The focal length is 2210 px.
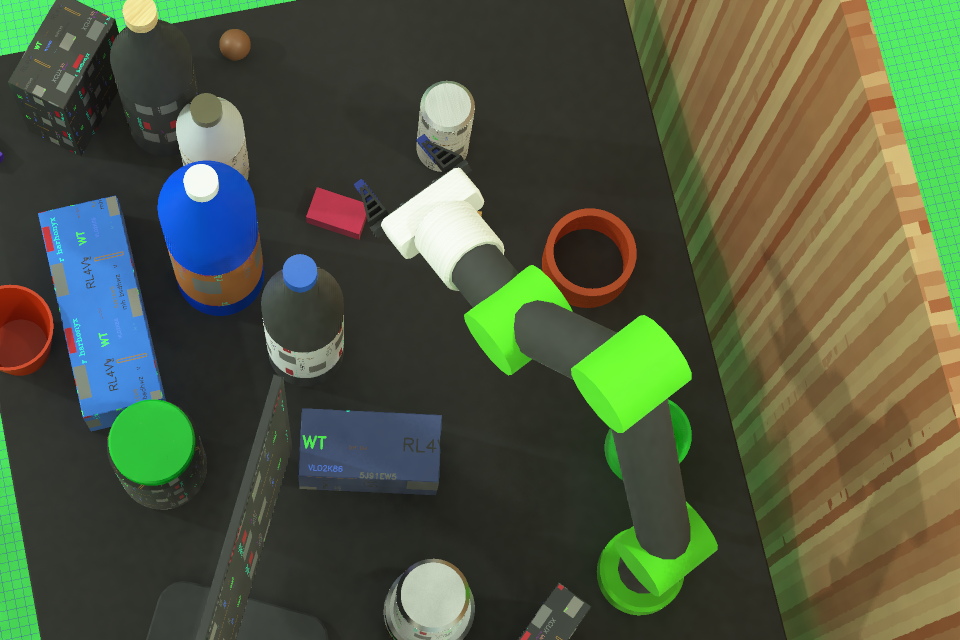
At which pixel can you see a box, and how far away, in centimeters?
(101, 309), 214.0 centimeters

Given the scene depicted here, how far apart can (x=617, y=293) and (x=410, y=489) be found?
0.291 meters

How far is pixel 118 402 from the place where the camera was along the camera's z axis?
2119 mm

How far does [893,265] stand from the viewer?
170.0 centimetres

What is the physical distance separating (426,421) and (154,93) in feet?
1.327

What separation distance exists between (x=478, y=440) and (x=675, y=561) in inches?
12.32

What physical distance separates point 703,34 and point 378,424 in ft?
1.626

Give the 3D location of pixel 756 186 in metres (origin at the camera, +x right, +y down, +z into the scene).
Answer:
(0.260, -0.125, 2.074)

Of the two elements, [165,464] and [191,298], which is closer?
[165,464]

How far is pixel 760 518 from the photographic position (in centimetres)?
234.7

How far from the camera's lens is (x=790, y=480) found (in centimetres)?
217.7

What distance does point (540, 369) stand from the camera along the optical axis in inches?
87.45

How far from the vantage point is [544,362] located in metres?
1.765

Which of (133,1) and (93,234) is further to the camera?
(93,234)

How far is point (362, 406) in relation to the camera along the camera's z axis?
2201mm

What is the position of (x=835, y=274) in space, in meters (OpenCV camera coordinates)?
(0.301, -0.038, 1.867)

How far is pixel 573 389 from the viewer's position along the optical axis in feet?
7.278
